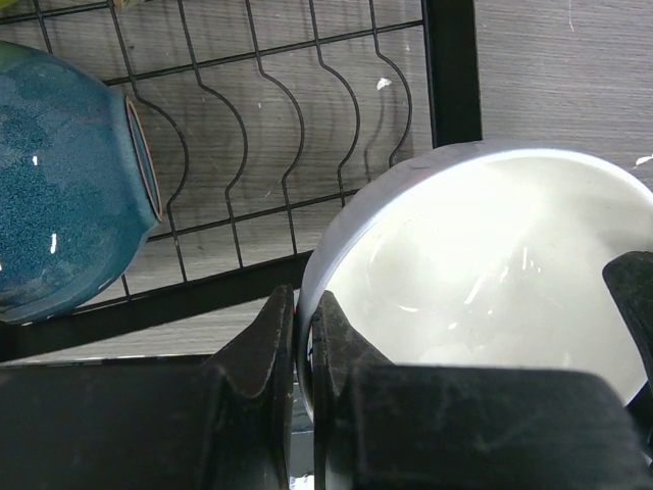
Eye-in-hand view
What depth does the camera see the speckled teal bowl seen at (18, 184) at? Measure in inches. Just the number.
5.7
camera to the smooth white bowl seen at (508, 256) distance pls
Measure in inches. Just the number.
6.8
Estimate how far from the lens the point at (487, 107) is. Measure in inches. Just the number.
12.4
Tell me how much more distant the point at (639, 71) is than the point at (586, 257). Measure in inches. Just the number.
7.1
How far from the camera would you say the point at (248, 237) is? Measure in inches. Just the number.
11.7
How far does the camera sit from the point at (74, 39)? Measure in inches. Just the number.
9.5
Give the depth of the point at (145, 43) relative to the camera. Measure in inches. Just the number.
9.8
